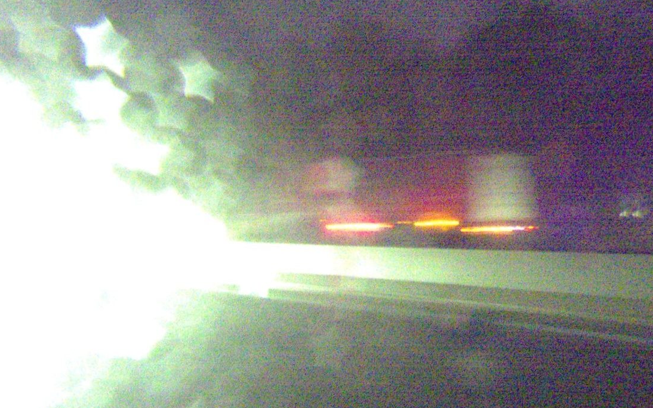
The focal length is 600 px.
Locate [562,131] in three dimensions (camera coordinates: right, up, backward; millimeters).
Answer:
(21215, 6335, -51813)

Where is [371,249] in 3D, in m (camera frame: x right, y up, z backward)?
(0.90, -0.85, -11.53)

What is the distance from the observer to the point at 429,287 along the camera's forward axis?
10.3 m

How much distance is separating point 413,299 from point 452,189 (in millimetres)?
14662

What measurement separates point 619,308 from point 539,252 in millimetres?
1458

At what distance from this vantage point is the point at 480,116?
58151 millimetres

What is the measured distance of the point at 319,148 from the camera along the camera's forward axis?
7667 centimetres

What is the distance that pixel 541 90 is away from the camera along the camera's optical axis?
4412cm

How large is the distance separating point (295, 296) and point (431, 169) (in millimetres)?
15321

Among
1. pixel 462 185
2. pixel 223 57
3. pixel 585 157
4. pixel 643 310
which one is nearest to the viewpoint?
pixel 223 57

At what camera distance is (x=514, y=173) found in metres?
22.4

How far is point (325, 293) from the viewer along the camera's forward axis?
11911mm

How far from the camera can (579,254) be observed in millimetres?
8496

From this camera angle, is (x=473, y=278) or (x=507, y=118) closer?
(x=473, y=278)

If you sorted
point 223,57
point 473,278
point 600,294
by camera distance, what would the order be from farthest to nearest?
point 473,278
point 600,294
point 223,57

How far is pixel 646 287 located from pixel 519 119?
4080cm

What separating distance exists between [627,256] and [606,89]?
151 ft

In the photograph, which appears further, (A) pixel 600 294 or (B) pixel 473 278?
(B) pixel 473 278

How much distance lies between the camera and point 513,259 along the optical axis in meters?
9.31

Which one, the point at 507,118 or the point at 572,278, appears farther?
the point at 507,118

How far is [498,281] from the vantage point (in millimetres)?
9383

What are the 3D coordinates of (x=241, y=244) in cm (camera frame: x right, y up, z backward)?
(-204, -96, -1482)

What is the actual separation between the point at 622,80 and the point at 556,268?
4536 centimetres
